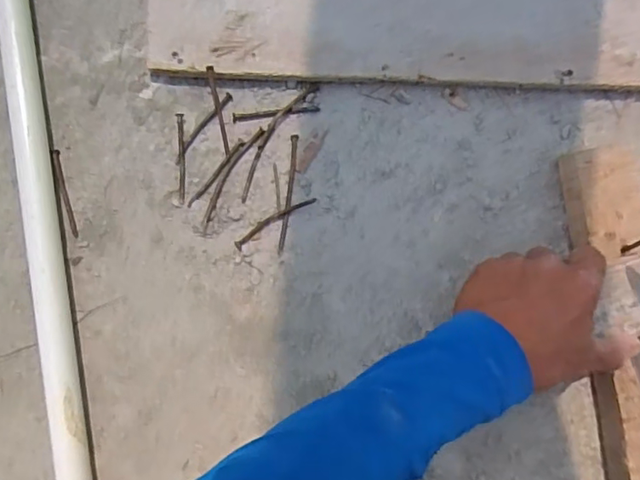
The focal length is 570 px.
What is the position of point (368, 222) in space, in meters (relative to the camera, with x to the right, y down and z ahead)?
(0.042, -0.015, 0.484)

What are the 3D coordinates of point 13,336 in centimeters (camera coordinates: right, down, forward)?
(-25.2, 7.9, 46.3)

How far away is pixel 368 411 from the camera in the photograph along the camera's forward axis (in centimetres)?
29.7

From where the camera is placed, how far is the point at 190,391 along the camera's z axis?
0.467 m

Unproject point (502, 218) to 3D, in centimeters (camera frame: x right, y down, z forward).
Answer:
(15.7, -1.9, 48.7)

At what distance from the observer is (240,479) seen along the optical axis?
0.858 feet

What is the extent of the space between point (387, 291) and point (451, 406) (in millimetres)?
170

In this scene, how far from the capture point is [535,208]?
491mm

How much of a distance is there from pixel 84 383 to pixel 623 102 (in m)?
0.521

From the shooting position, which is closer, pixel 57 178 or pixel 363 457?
pixel 363 457

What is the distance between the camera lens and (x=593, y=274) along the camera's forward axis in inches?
14.92

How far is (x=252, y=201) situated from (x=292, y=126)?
73mm

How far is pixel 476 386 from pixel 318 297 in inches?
7.14

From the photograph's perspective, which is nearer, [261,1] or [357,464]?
[357,464]

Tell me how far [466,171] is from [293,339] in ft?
0.680

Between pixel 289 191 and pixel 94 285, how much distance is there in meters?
0.183

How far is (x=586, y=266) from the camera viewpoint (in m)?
0.384

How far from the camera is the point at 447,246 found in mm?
485

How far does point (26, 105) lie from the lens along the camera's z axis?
0.460 metres

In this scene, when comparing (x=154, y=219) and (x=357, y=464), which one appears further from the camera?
(x=154, y=219)

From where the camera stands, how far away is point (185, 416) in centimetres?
46.5
